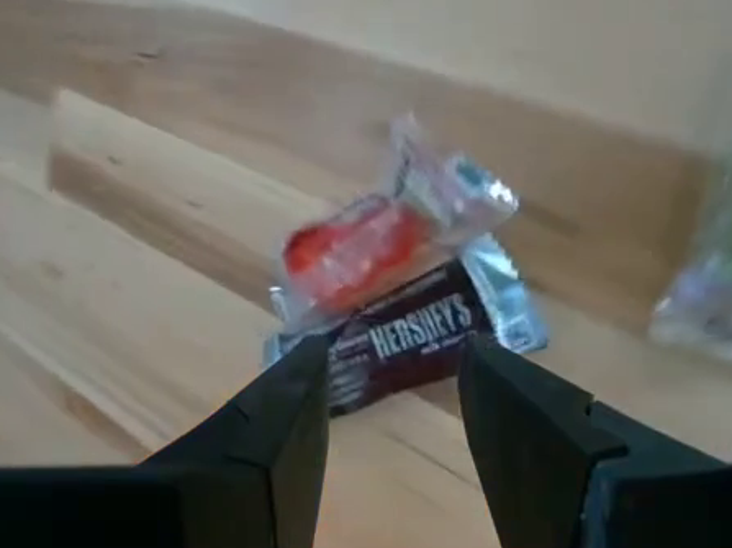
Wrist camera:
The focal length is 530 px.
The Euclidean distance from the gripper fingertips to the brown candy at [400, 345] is 3.7 centimetres.
